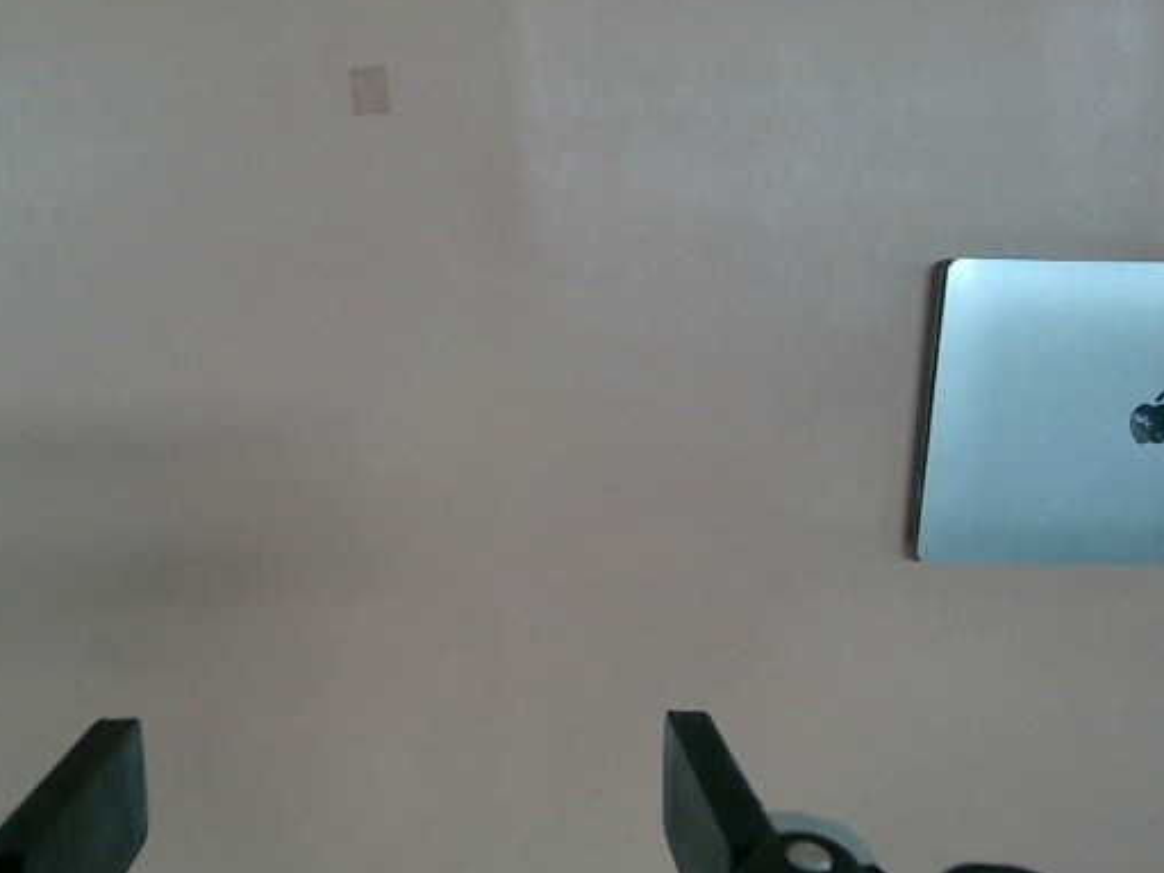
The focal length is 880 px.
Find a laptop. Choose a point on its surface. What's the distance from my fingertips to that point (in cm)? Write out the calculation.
Where the fingertips would meet: at (408, 731), depth ≈ 16.4 cm
Laptop: at (1051, 462), depth ≈ 60.2 cm
Forward = object depth − fingertip depth = 60.2 − 16.4 = 43.8 cm
Right of the fingertips ≈ 41.5 cm
Down from the fingertips ≈ -1.8 cm
Distance = √(forward² + right² + down²) = √(43.8² + 41.5² + (-1.8)²) = 60.4 cm
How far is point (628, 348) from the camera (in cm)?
58.8
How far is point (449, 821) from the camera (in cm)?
63.9
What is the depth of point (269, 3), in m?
0.548
